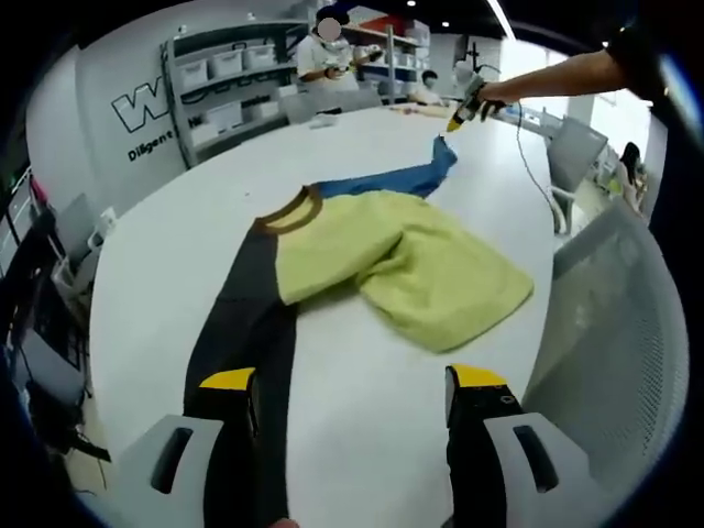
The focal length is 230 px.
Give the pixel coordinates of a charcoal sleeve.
(248, 330)
